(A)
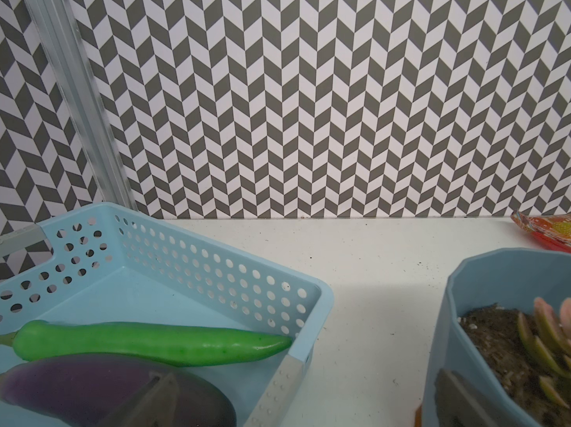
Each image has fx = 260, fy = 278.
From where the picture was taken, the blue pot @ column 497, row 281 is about 17.2 centimeters away.
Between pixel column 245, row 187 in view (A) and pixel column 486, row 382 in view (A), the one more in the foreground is pixel column 486, row 382 in view (A).
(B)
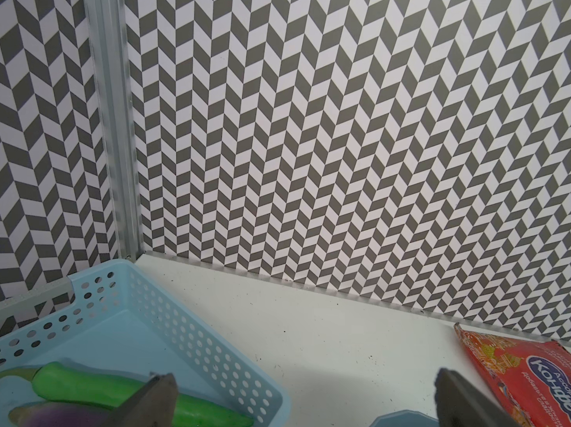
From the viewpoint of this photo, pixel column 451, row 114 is 40.2 centimeters away.
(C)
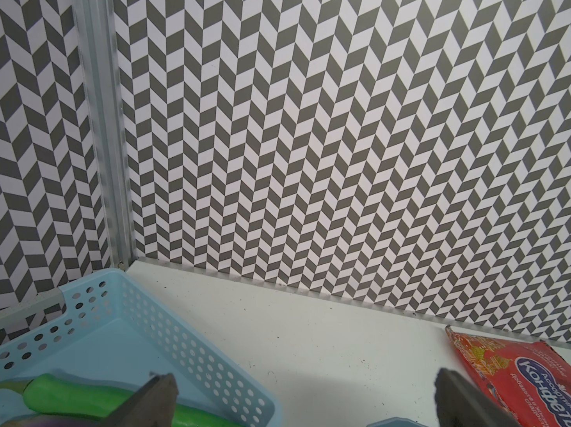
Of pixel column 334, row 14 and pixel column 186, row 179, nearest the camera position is pixel column 334, row 14.
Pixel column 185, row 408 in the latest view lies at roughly 28.8 centimeters from the camera.
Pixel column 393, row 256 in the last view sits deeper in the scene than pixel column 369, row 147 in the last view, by 8.9 centimeters.
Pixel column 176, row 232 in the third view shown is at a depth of 50.8 centimeters.
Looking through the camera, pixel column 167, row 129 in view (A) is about 41.5 centimeters away.
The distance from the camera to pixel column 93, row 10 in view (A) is 34.8 centimeters.
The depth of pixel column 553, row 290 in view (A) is 16.9 centimeters.
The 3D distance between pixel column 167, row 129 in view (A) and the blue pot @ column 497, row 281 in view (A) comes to 43.7 centimeters.
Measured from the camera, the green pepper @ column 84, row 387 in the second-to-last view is 26.9 centimeters away.
